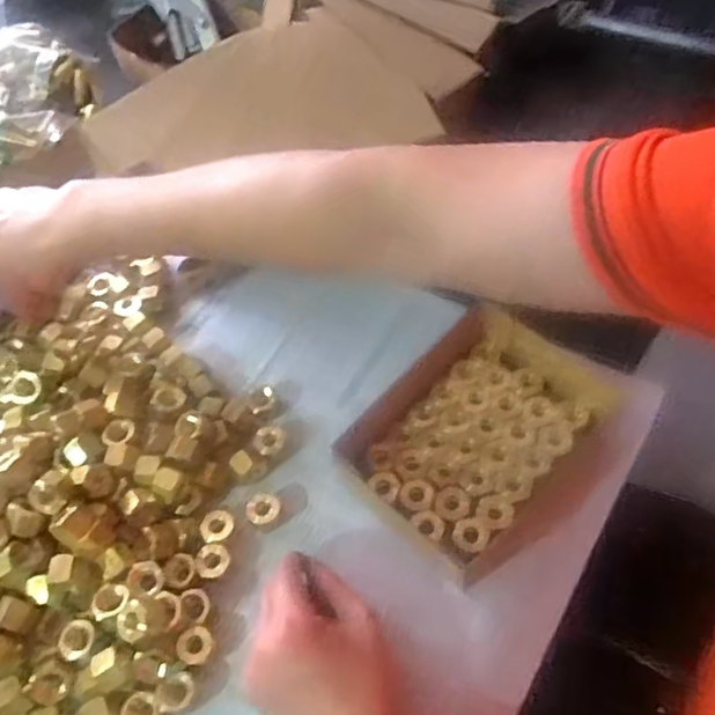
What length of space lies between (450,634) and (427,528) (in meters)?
0.066

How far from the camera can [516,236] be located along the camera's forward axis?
339 millimetres

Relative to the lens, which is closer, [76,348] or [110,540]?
[110,540]

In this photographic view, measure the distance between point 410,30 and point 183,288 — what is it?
0.280 metres

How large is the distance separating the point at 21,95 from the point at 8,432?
0.359 m

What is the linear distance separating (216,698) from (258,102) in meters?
0.414

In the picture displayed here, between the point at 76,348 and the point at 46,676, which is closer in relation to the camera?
the point at 46,676

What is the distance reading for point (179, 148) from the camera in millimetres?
526

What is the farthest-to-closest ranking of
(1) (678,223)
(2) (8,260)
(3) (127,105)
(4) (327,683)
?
(3) (127,105), (2) (8,260), (4) (327,683), (1) (678,223)

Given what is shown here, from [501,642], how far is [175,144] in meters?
0.418

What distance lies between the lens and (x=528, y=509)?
0.463m

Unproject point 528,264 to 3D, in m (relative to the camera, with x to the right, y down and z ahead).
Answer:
(0.084, -0.046, 0.341)

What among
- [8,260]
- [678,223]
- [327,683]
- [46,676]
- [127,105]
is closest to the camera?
[678,223]

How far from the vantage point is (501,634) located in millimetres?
441

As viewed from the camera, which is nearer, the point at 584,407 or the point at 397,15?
the point at 584,407

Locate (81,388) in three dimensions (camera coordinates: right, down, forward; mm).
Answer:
(-202, 22, 509)

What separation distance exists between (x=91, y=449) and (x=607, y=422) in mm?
354

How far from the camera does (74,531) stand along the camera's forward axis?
1.406 ft

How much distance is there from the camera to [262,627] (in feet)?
1.293

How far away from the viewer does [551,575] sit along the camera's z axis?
461 millimetres

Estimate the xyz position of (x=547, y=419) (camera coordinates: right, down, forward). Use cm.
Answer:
(13.4, 4.3, 48.9)

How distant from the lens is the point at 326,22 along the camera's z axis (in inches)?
21.71

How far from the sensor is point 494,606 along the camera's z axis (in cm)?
44.8
